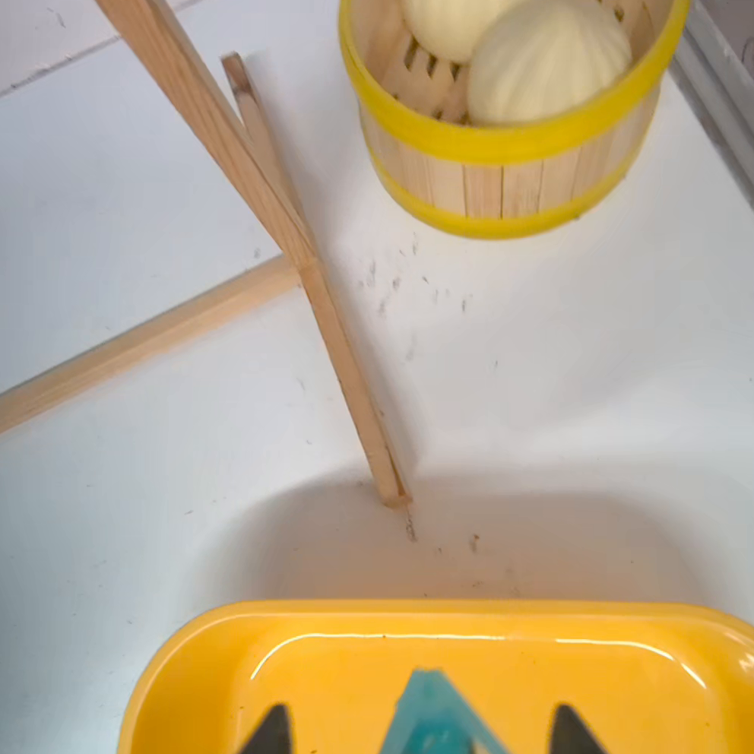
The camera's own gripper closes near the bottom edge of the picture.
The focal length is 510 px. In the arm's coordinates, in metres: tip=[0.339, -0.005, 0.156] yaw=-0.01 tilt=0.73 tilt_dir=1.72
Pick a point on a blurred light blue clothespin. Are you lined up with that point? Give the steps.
Blurred light blue clothespin: pixel (426, 733)
Spot straight below the gripper: (460, 643)
Gap right in the image: about -0.016 m
Gap up in the image: about -0.036 m
Image right, in the arm's axes = (cos(yaw), sin(yaw)) = (cos(-0.01), sin(-0.01)) = (1.000, -0.010)
Image up, in the arm's axes = (-sin(yaw), cos(yaw)) = (0.010, 1.000)
Move = gap right * image right + gap up * image up = -0.016 * (1.000, -0.010) + (-0.036) * (0.010, 1.000) = (-0.016, -0.036) m
Goal = tip + move = (0.339, -0.005) + (-0.016, -0.036) = (0.323, -0.041) m
Length of the move = sqrt((-0.016)^2 + (-0.036)^2) = 0.039 m
Lined up (within 0.02 m)? 0.039 >= 0.02, so no
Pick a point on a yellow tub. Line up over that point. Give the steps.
Yellow tub: pixel (473, 613)
Spot straight below the gripper: (460, 643)
Gap right in the image: about 0.008 m
Gap up in the image: about 0.015 m
Image right, in the arm's axes = (cos(yaw), sin(yaw)) = (cos(-0.01), sin(-0.01)) = (1.000, -0.010)
Image up, in the arm's axes = (-sin(yaw), cos(yaw)) = (0.010, 1.000)
Move = gap right * image right + gap up * image up = 0.008 * (1.000, -0.010) + 0.015 * (0.010, 1.000) = (0.008, 0.015) m
Goal = tip + move = (0.339, -0.005) + (0.008, 0.015) = (0.347, 0.010) m
Length of the move = sqrt(0.008^2 + 0.015^2) = 0.017 m
Lined up before moving (within 0.02 m)? 0.017 < 0.02, so yes
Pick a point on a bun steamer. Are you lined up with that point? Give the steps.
Bun steamer: pixel (511, 147)
Spot straight below the gripper: (460, 643)
Gap right in the image: about 0.027 m
Gap up in the image: about 0.198 m
Image right, in the arm's axes = (cos(yaw), sin(yaw)) = (cos(-0.01), sin(-0.01)) = (1.000, -0.010)
Image up, in the arm's axes = (-sin(yaw), cos(yaw)) = (0.010, 1.000)
Move = gap right * image right + gap up * image up = 0.027 * (1.000, -0.010) + 0.198 * (0.010, 1.000) = (0.029, 0.198) m
Goal = tip + move = (0.339, -0.005) + (0.029, 0.198) = (0.368, 0.193) m
Length of the move = sqrt(0.029^2 + 0.198^2) = 0.200 m
Lined up (within 0.02 m)? 0.200 >= 0.02, so no
